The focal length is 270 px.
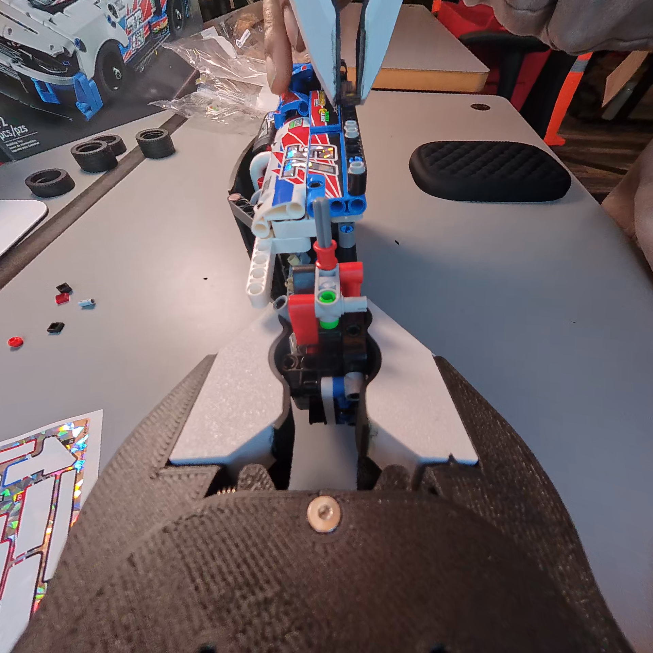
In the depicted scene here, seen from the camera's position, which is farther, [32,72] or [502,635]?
[32,72]

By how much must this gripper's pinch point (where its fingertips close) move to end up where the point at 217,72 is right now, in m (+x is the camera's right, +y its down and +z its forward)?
(-0.165, -0.372, 0.264)

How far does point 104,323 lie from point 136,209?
0.164m

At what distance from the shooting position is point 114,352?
0.651ft

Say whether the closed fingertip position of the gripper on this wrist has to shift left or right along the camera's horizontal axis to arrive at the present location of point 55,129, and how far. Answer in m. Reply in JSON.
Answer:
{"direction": "left", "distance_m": 0.385}

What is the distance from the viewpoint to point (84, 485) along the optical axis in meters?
0.148

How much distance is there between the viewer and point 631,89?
2221 mm

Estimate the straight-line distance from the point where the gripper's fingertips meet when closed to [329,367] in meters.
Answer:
0.061

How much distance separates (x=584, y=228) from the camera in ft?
0.968

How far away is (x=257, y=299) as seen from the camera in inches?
3.99

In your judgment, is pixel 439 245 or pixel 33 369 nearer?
pixel 33 369

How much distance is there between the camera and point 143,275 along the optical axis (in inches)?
9.67

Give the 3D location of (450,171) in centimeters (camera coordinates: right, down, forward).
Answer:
(14.7, -18.4, 32.6)

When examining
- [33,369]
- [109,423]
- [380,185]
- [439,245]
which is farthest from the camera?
[380,185]

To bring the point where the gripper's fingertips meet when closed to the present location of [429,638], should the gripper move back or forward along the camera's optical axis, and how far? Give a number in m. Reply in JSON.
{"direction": "back", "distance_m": 0.115}

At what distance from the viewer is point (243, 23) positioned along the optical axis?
51.2 cm

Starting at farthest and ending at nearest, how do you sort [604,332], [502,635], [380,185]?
[380,185]
[604,332]
[502,635]

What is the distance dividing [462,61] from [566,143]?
2455 millimetres

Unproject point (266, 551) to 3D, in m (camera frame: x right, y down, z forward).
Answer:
(-0.010, 0.037, 0.045)

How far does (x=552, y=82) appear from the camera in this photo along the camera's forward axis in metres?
0.858

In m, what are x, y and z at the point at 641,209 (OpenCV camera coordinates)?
(0.308, -0.114, 0.268)

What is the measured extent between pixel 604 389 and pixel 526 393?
0.179 feet

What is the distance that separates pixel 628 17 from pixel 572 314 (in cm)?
24.9

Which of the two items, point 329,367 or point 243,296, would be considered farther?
point 243,296

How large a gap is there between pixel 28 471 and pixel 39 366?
0.243 feet

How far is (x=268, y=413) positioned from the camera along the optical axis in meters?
0.073

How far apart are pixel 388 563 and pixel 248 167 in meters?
0.198
